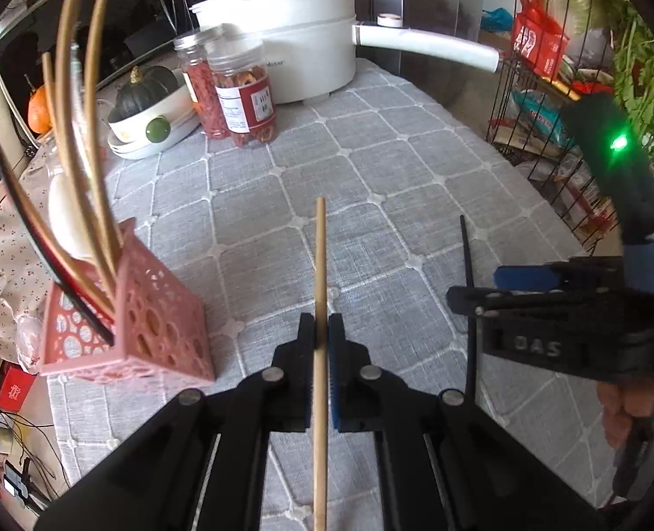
Question: Where along the depth axis is the pink basket at (158, 329), counting from the camera? Reply in plain English.
Answer: Somewhere near 11.5cm.

Question: What depth does the camera see the wooden chopstick at (320, 260) at? Reply in plain English.
Answer: Somewhere near 14.3cm.

Question: Which is closer to where the photo was taken from, point (366, 316) or point (160, 187)? Reply in plain English.
Answer: I'd say point (366, 316).

Question: Need to know the nearer one: point (470, 284) or point (211, 140). Reply in plain English.
Answer: The nearer one is point (470, 284).

Question: Compare the depth of point (321, 294) and point (231, 323). Which is farther? Reply in plain English.
Answer: Looks like point (231, 323).

Question: Camera distance of point (523, 122)? Reply in plain English.
Answer: Point (523, 122) sits about 30.4cm away.

Question: Can you measure the pink basket at (158, 329) to the wooden chopstick at (320, 260)? Reply in plain English.
Answer: Looks like 9.5cm.

